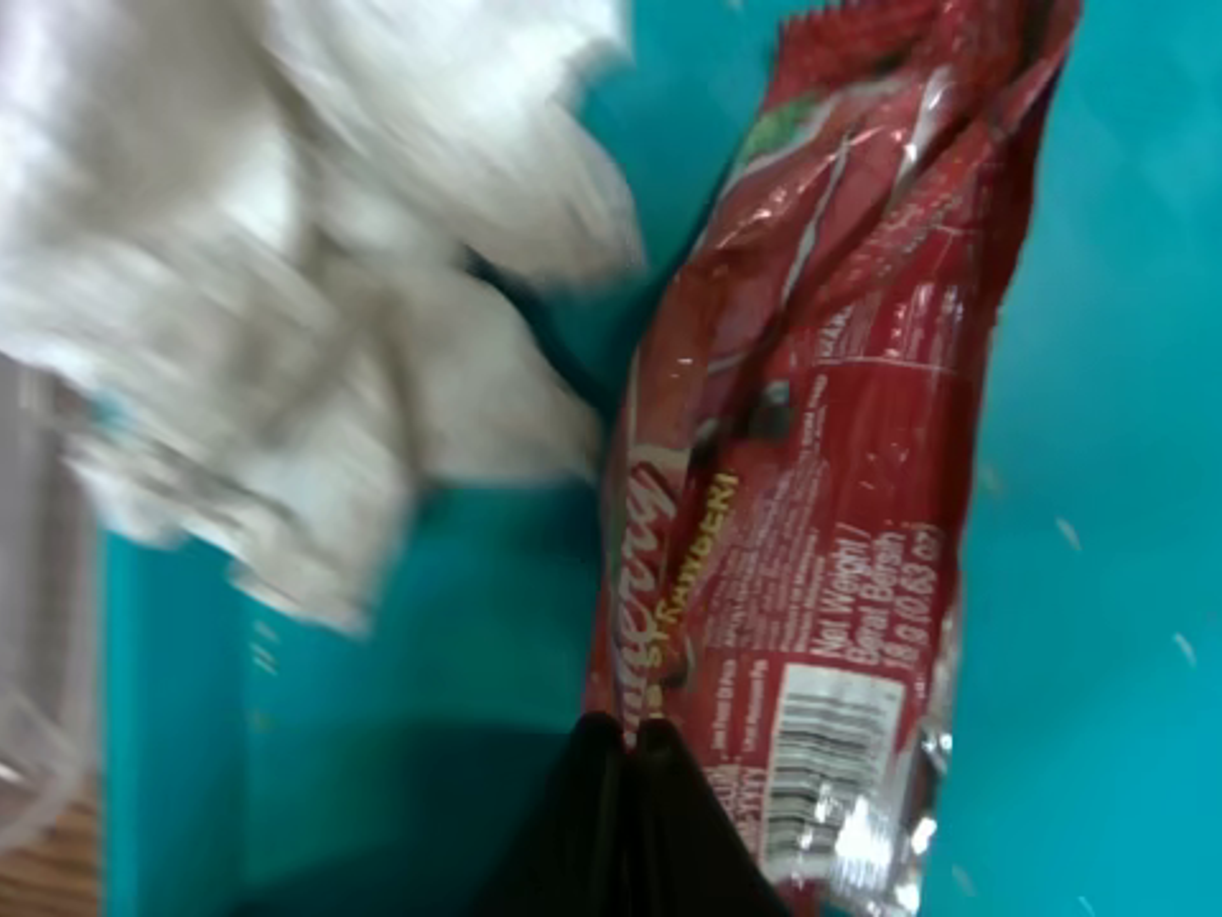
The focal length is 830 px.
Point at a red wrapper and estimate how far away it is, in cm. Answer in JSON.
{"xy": [787, 482], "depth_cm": 10.7}
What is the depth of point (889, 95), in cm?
10.8
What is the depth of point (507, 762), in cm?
13.7
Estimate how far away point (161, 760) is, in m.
0.13
